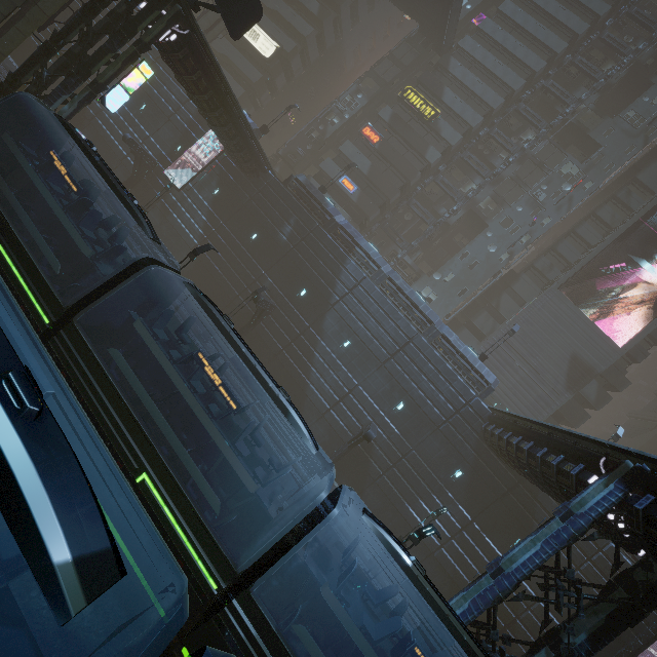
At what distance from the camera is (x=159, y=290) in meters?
10.5

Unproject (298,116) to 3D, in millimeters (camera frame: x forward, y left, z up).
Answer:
(53188, 4903, 34323)

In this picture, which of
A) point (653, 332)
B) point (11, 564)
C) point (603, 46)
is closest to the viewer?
point (11, 564)

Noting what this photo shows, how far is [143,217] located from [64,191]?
413 centimetres

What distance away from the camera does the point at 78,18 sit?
1608cm

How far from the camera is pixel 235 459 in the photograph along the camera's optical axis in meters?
8.20

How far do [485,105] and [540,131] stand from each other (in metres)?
6.68

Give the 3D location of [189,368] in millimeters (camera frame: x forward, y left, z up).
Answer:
(10328, 4373, -1243)

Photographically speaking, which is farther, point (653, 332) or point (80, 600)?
point (653, 332)

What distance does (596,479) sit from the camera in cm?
1127

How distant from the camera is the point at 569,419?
3506 cm

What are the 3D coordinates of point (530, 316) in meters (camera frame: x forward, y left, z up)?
(34.16, -20.97, 1.23)

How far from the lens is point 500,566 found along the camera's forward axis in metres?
11.0

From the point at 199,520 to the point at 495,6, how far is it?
199 feet

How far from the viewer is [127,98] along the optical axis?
699 inches

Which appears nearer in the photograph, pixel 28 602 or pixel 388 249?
pixel 28 602

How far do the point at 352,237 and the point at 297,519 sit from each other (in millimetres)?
22909

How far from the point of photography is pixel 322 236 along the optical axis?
26.9 m

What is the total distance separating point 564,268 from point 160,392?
43010 mm

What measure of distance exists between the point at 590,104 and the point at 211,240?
44.9 meters

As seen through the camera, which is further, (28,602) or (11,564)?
(28,602)

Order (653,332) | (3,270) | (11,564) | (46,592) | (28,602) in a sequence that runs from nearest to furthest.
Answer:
(46,592)
(11,564)
(28,602)
(3,270)
(653,332)

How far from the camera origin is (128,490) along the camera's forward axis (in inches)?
329
